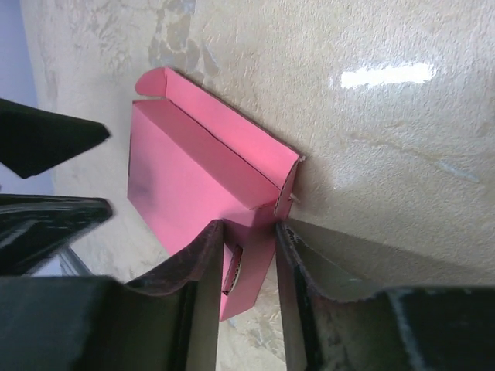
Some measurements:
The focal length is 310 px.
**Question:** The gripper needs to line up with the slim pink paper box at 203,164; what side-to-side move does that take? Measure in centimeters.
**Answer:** 2.4 to the left

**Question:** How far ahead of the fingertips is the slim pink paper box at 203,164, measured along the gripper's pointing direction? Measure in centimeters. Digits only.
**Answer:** 2.6

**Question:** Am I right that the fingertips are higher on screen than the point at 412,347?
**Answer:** yes

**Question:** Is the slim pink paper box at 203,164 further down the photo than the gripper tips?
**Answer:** no

